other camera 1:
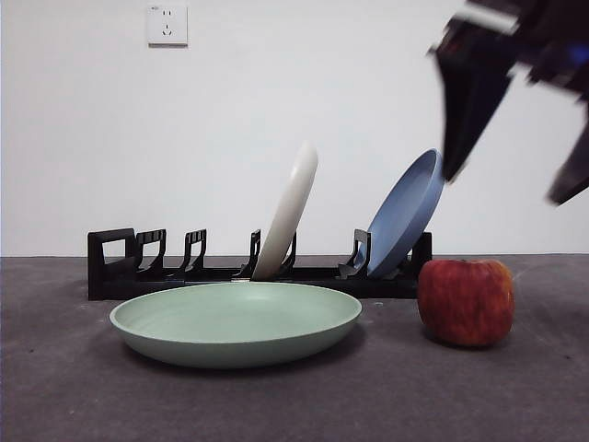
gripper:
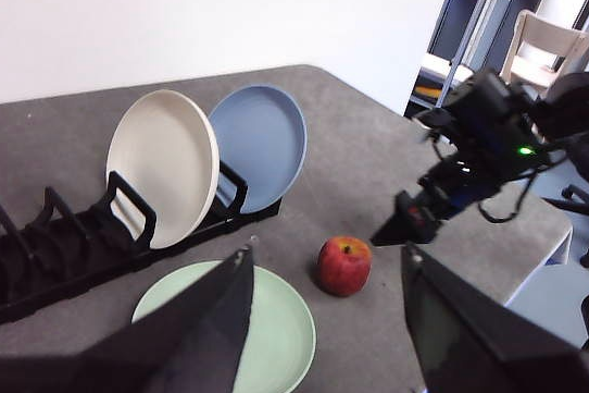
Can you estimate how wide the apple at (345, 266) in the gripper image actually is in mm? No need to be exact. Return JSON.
{"answer_mm": 71}
